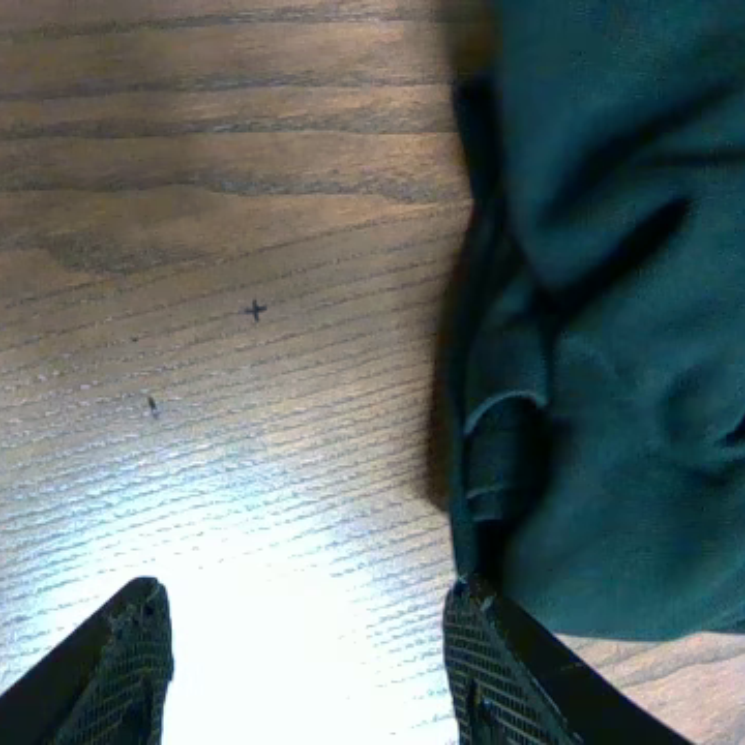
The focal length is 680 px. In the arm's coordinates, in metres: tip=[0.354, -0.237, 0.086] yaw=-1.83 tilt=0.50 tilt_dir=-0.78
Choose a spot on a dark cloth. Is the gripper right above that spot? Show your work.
Dark cloth: pixel (698, 472)
Spot straight below the gripper: (215, 487)
Offset right in the image ≈ 0.127 m
Offset up in the image ≈ 0.006 m
Image right, in the arm's axes = (cos(yaw), sin(yaw)) = (cos(-1.83), sin(-1.83)) = (-0.256, -0.967)
Image up, in the arm's axes = (-sin(yaw), cos(yaw)) = (0.967, -0.256)
Move = offset right × image right + offset up × image up = 0.127 × (-0.256, -0.967) + 0.006 × (0.967, -0.256) = (-0.027, -0.124) m
Target = tip + move = (0.354, -0.237) + (-0.027, -0.124) = (0.327, -0.361) m
Length of the move = √((-0.027)² + (-0.124)²) = 0.127 m
Lined up (within 0.02 m)? 0.127 ≥ 0.02, so no
